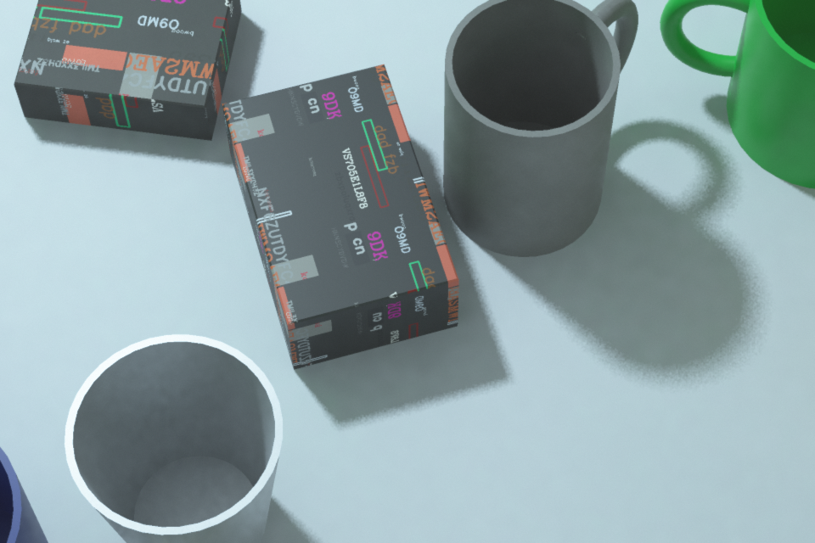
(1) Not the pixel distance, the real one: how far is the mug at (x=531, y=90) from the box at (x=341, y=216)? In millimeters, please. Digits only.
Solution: 113
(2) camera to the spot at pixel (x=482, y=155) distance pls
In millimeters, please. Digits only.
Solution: 840
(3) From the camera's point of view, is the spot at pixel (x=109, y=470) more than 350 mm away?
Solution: Yep
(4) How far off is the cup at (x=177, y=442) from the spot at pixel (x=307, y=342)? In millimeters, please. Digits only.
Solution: 69
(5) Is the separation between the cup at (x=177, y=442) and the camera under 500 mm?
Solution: Nope
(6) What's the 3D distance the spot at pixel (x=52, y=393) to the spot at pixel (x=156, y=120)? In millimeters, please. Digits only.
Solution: 138
